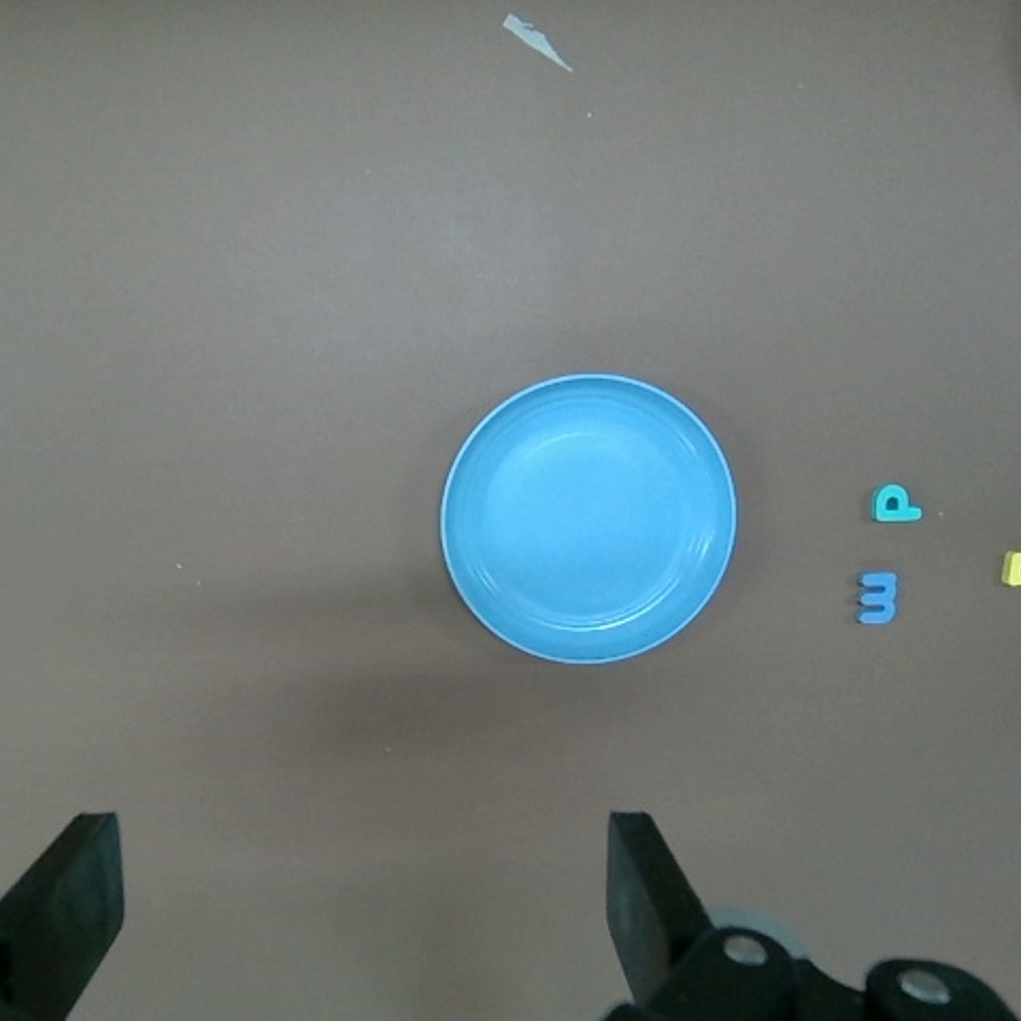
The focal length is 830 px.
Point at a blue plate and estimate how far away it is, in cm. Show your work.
Pixel: (590, 490)
Opposite edges: (441, 519), (734, 519)
Size in the image = 734 − 441 = 293 px
Physical size ≈ 19.6 cm
Distance = focal length × physical size ÷ size in the image = 830 × 19.6 ÷ 293 = 55.5 cm
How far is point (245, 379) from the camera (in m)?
0.566
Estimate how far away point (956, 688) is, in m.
0.588
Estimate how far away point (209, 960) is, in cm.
63.1
